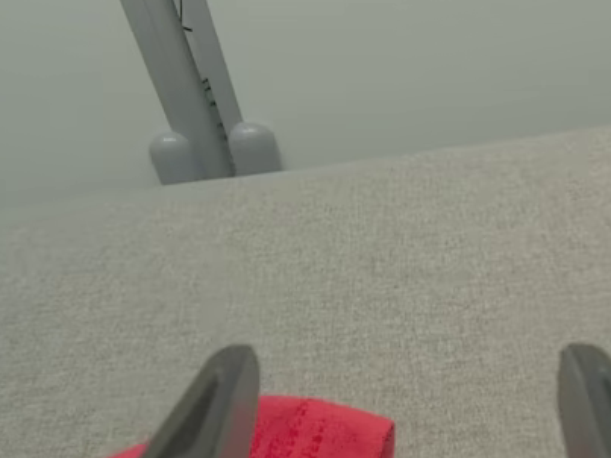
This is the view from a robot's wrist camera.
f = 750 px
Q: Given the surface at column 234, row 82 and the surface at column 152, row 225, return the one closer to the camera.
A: The surface at column 152, row 225
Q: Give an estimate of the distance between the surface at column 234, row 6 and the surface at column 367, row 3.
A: 104 millimeters
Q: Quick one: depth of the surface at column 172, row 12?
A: 631 millimeters
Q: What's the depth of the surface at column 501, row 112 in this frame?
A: 638 millimeters
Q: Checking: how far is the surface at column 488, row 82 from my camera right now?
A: 623 millimeters
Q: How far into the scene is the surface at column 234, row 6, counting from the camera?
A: 610 millimeters
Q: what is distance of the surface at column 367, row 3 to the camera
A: 596 millimeters
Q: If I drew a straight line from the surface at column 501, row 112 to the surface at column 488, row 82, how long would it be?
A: 30 millimeters
